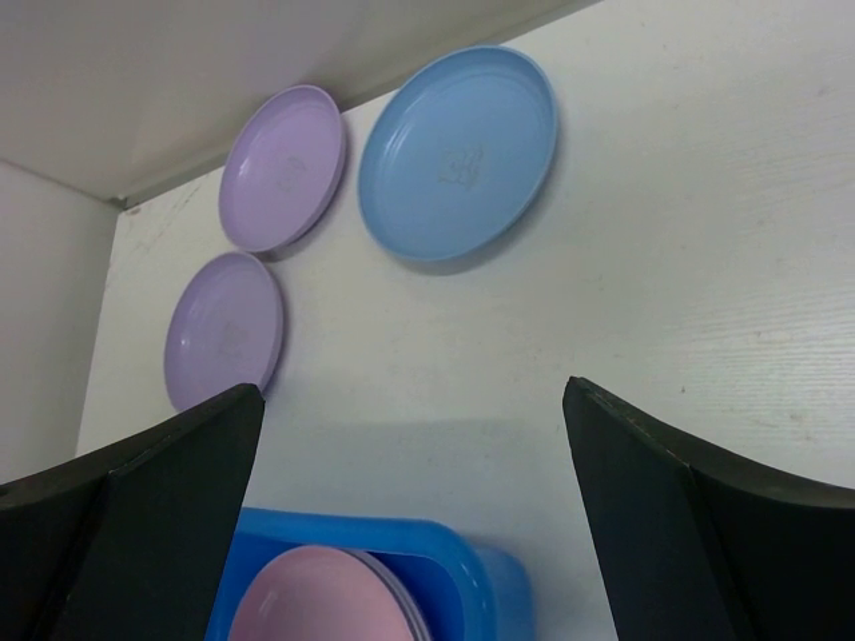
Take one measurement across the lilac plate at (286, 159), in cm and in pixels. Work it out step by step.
True size ≈ 19.6 cm
Endpoints: (244, 248), (323, 90)
Size in the image = sqrt((323 - 244)^2 + (248 - 90)^2) = 177 px
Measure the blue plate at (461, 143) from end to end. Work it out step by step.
True size ≈ 19.6 cm
Endpoints: (406, 258), (510, 50)
Size in the image = sqrt((510 - 406)^2 + (258 - 50)^2) = 233 px
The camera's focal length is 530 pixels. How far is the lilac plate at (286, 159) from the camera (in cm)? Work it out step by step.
Depth = focal length * true size / size in the image = 530 * 19.6 / 177 = 58.7 cm
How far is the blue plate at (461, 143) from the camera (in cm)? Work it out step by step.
Depth = focal length * true size / size in the image = 530 * 19.6 / 233 = 44.6 cm
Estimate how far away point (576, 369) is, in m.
0.373
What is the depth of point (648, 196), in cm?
37.2
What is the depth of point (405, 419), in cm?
44.5
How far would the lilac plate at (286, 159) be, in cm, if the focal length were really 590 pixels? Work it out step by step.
Depth = focal length * true size / size in the image = 590 * 19.6 / 177 = 65.3 cm
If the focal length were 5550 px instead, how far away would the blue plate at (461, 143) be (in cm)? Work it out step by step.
Depth = focal length * true size / size in the image = 5550 * 19.6 / 233 = 466.9 cm
